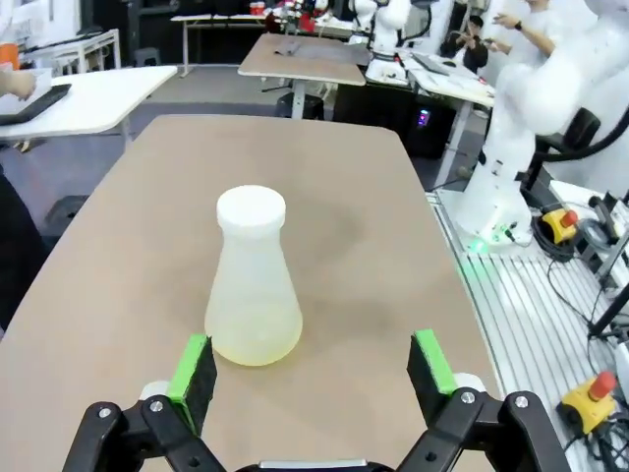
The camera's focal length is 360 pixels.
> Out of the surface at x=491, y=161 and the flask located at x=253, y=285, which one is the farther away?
The surface at x=491, y=161.
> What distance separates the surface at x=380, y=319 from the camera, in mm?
405 mm.
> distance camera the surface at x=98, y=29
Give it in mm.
3518 mm.
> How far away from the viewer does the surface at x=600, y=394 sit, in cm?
38.1 cm.
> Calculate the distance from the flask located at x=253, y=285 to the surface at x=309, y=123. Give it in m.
0.615 m.
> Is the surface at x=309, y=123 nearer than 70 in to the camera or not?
Yes.
